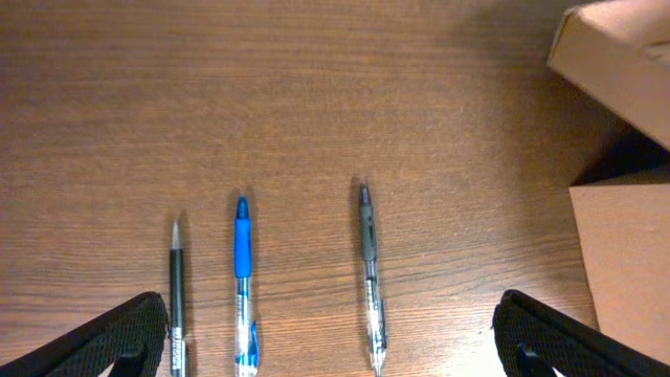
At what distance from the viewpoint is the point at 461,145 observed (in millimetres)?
263

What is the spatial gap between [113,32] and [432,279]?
29.4 centimetres

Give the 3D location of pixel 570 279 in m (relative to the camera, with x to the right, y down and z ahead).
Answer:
(0.187, 0.072, 0.270)

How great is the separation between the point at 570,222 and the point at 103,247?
13.90 inches

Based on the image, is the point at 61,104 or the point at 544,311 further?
the point at 61,104

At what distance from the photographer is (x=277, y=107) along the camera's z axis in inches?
9.82

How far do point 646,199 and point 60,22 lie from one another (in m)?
0.400

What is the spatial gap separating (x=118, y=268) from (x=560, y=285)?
1.096ft

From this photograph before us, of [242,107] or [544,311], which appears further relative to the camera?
[242,107]

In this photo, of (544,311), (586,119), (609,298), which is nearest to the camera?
(544,311)

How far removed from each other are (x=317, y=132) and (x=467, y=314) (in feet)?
0.592

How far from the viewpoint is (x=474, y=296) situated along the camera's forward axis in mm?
262

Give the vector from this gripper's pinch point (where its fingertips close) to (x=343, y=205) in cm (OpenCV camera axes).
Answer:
(0.7, -2.2, 15.8)

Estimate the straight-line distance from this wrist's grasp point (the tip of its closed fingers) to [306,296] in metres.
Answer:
0.162

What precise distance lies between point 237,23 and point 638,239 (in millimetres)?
307

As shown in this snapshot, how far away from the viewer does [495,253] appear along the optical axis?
26.4cm

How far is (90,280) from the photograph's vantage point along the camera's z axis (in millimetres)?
235

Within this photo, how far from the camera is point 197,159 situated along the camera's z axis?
24.3 centimetres

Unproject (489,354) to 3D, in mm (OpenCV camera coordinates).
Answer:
(119, 129, 263)

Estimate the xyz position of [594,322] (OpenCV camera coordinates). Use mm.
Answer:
(208, 107, 271)

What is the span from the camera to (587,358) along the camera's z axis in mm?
62

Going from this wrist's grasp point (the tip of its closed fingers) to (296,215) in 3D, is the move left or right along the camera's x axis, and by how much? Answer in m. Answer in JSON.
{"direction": "left", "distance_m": 0.028}

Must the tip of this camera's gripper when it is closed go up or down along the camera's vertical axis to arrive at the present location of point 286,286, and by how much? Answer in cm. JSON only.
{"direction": "down", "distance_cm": 3.7}

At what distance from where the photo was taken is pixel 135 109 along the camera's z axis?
0.240 metres

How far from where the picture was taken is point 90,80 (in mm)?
237

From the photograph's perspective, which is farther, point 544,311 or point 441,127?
point 441,127

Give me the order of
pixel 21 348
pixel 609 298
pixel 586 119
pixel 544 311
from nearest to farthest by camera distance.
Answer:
pixel 544 311, pixel 21 348, pixel 609 298, pixel 586 119
